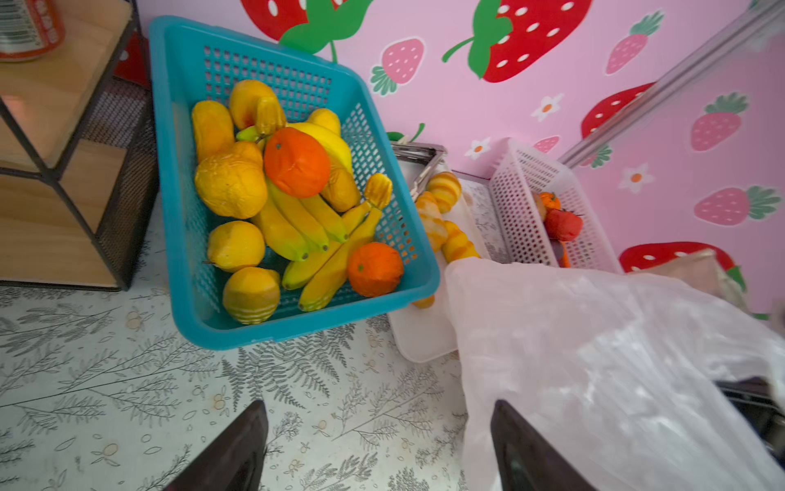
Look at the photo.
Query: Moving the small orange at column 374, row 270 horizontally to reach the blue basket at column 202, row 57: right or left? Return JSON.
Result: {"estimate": "left"}
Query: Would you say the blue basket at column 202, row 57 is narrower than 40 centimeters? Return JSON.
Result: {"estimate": true}
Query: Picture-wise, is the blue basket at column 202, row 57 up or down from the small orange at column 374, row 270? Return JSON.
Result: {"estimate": "up"}
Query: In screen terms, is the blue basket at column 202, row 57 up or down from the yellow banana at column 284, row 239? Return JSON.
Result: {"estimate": "up"}
